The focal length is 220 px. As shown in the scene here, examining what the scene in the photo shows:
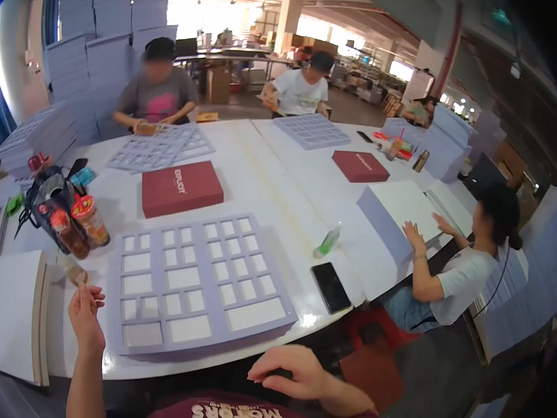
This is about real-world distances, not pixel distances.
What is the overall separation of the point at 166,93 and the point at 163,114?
144 mm

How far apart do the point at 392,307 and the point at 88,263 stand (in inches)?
50.01

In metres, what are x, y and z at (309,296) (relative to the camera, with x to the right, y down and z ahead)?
(0.095, 0.254, 0.587)

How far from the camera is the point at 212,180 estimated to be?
2.612 ft

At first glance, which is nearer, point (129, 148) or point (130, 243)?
point (130, 243)

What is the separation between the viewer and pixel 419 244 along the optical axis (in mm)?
683

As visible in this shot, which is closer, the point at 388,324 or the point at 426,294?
the point at 426,294

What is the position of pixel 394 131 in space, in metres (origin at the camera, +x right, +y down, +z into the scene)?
(1.196, -0.784, 1.853)

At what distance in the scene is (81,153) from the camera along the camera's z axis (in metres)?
0.842

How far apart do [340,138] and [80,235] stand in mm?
1522

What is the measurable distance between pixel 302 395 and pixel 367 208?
86.1 cm

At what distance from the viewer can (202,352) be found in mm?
404

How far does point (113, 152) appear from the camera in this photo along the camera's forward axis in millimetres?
884

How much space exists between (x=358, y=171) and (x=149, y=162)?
1.081 metres

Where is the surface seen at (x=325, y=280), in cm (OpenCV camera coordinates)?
(15.4, 22.2, 64.1)

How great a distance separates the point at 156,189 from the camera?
70.2cm

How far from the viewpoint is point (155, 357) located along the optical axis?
1.171 feet

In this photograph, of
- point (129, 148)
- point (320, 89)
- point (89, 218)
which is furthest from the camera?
point (320, 89)

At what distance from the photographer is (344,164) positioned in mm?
1140

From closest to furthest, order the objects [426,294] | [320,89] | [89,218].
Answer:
[89,218], [426,294], [320,89]

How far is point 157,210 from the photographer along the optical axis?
0.656 m

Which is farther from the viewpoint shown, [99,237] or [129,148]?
[129,148]

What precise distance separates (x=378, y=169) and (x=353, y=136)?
518 millimetres
